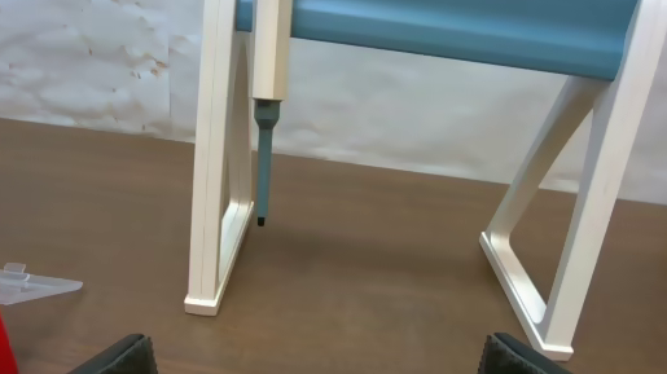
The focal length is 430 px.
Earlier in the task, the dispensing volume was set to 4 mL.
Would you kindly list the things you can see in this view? I can see a white-legged stand with a blue crossbar, a pipette-like tool hanging from it, a clear plastic piece, part of a red object, two dark gripper tips, a brown surface and a whitish backdrop.
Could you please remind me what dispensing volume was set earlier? It was 4 mL.
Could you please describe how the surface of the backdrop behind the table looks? It is whitish and wrinkled, with some brownish marks toward the left.
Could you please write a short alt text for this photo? A cream and blue stand with a slender tool hanging from it on a brown tabletop, seen from a robot gripper's camera.
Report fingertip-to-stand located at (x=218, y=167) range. About 23 centimeters straight-line.
